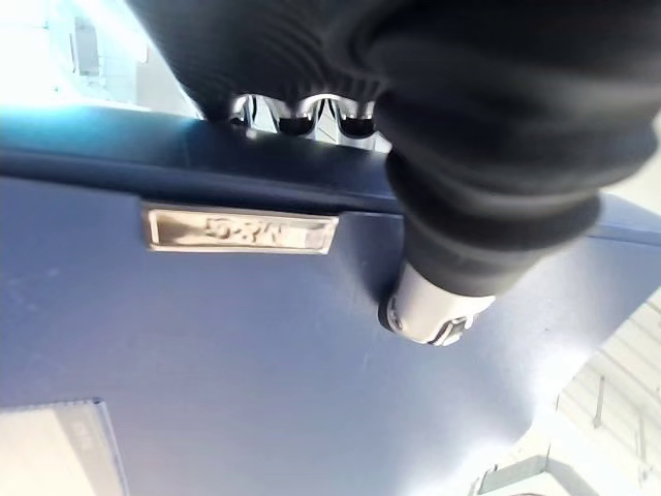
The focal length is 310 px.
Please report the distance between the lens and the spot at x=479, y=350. I'd estimate 14.6cm.
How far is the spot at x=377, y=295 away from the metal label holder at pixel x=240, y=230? Around 5.1cm.
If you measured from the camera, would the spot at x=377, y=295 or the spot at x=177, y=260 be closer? The spot at x=177, y=260 is the nearer one.
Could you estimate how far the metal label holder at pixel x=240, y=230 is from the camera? Looks like 8.0cm.
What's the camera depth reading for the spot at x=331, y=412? That's 13.5cm.
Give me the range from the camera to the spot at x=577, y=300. 14.6cm or so.
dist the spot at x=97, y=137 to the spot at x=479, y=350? About 15.8cm apart.
